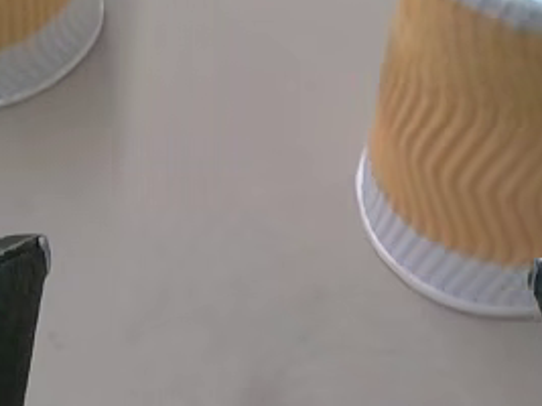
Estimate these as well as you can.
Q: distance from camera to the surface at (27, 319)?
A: 94 mm.
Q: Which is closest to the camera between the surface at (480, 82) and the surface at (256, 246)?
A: The surface at (480, 82).
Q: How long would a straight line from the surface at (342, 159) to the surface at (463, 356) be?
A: 66 mm.
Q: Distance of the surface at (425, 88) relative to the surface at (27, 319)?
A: 96 mm.
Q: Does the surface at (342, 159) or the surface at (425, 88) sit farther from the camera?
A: The surface at (342, 159).
